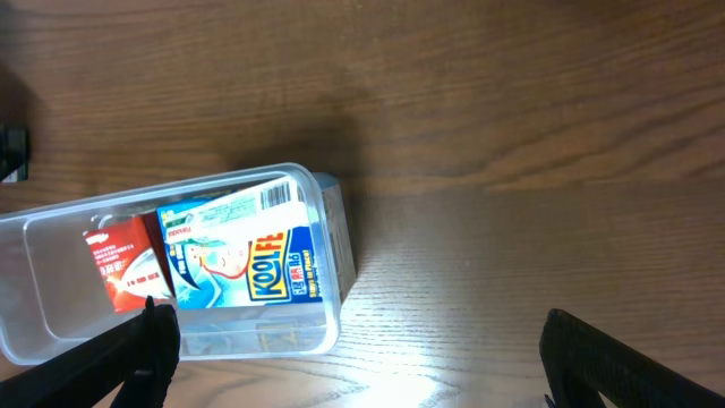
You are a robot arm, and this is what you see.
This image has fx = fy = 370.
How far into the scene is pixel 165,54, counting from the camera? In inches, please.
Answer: 14.0 inches.
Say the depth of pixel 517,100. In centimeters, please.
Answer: 29.0 centimeters.
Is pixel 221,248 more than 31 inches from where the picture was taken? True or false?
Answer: False.
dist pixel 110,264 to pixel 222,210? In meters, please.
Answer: 0.167 meters.
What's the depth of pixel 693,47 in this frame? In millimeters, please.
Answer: 259 millimeters.
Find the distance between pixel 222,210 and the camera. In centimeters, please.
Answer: 27.3 centimeters.
